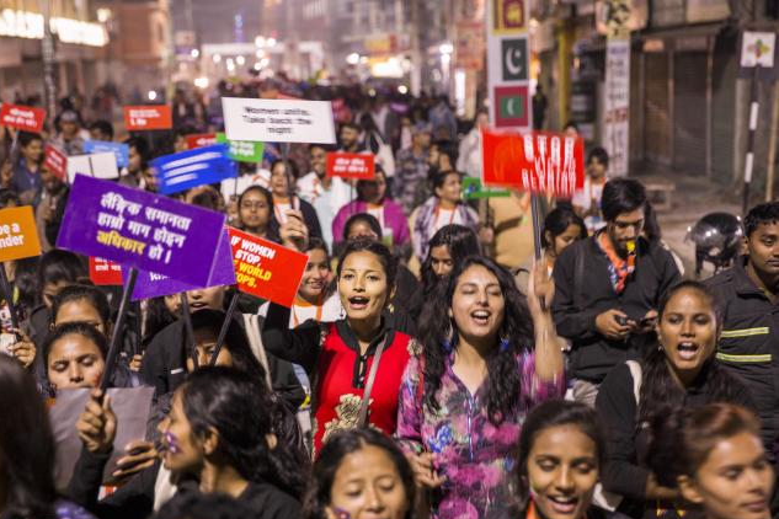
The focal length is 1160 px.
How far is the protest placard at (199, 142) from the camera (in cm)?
1394.1
